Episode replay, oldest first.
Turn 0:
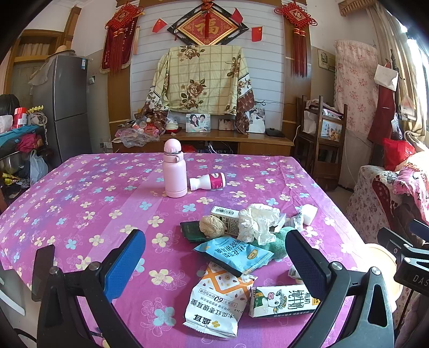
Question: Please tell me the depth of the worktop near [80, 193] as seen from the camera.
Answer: 0.47 meters

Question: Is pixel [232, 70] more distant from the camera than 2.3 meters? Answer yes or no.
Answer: No

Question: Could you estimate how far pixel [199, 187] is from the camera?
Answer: 0.51 meters

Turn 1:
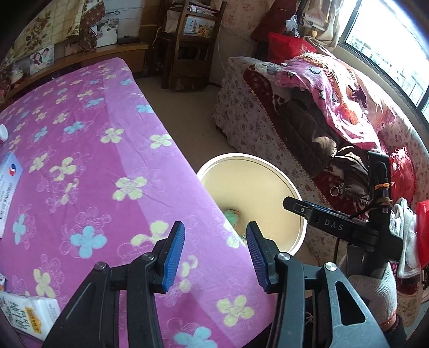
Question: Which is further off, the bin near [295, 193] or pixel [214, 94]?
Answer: Pixel [214, 94]

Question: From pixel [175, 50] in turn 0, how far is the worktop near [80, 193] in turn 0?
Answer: 1.58 meters

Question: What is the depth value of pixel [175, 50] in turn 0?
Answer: 1.22 meters

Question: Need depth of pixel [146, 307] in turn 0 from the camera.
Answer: 0.19 meters

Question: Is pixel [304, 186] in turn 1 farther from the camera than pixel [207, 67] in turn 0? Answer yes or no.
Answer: No

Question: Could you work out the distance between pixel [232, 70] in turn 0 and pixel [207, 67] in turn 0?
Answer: 0.25 meters

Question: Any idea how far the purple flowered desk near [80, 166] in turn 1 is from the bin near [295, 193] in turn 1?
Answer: 0.43 meters

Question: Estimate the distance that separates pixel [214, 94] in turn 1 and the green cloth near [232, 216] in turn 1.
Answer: 1.23 meters

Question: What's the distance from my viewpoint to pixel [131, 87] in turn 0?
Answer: 1.47 meters

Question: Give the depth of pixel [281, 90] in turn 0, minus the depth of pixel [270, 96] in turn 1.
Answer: 0.93 meters

